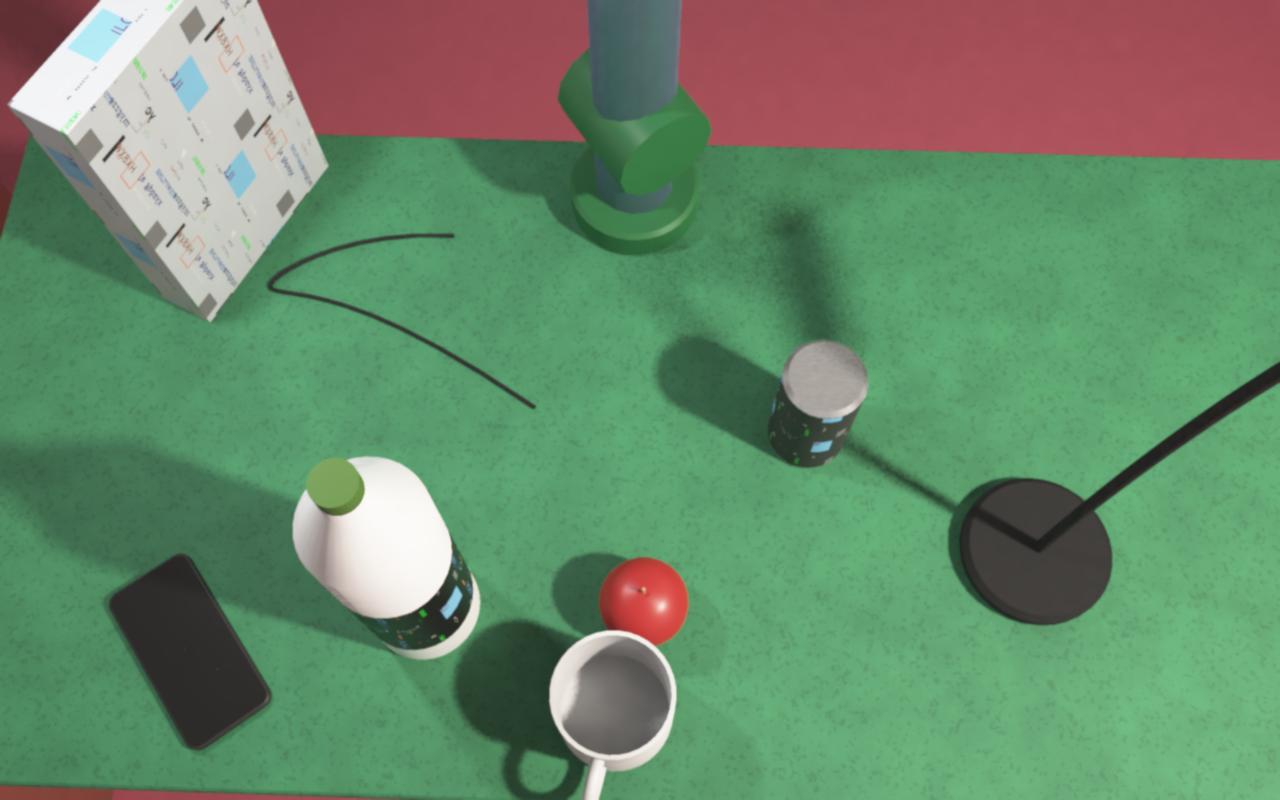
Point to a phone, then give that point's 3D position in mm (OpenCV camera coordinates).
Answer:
(190, 651), at (-356, 199, 930)

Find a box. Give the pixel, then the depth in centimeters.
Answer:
(177, 137), 89.4 centimeters

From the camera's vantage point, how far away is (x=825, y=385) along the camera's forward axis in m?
0.894

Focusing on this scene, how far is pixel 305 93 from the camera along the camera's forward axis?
6.520ft

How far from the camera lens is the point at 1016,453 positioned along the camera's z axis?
100.3 cm

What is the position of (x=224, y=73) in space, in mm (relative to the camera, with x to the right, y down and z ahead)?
(-322, -253, 911)

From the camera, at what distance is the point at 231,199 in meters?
0.995

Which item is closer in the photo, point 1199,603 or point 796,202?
point 1199,603

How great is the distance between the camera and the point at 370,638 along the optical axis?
3.092 ft

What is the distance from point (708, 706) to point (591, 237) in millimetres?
429

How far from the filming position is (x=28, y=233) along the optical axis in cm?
108.7

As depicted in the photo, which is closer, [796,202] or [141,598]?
[141,598]

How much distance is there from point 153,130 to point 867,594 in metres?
0.657

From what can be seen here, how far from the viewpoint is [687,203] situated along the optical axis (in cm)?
105.8

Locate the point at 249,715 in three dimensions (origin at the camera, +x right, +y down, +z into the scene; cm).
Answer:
(-30.4, 24.5, 91.3)

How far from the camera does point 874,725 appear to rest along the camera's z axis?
916 mm

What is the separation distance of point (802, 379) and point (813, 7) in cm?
135.3

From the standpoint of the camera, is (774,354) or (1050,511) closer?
(1050,511)

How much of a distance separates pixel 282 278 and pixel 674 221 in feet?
1.181
